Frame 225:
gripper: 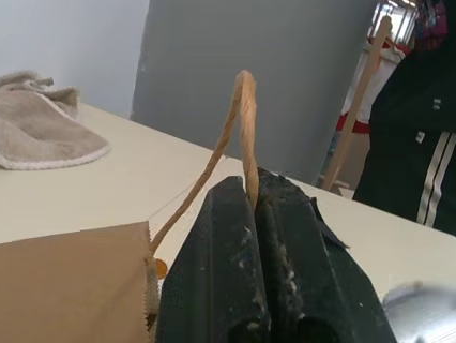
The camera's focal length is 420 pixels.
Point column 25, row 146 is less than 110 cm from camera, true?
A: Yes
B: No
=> A: Yes
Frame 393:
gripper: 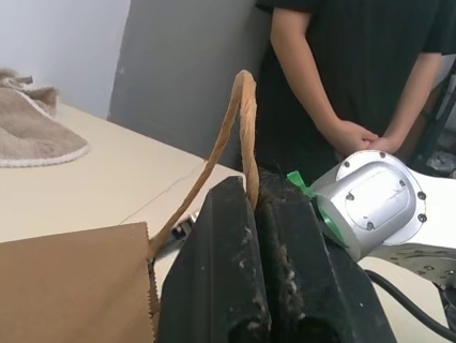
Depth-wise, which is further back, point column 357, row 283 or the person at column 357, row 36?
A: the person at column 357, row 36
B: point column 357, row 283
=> A: the person at column 357, row 36
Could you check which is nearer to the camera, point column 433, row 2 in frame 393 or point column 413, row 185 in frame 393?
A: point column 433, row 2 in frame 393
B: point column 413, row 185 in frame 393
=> B: point column 413, row 185 in frame 393
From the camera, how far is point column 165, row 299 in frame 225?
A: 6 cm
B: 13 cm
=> A: 6 cm
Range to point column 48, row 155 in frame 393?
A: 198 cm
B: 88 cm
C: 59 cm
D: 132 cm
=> C: 59 cm
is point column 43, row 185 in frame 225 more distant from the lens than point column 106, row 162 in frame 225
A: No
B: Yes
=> A: No
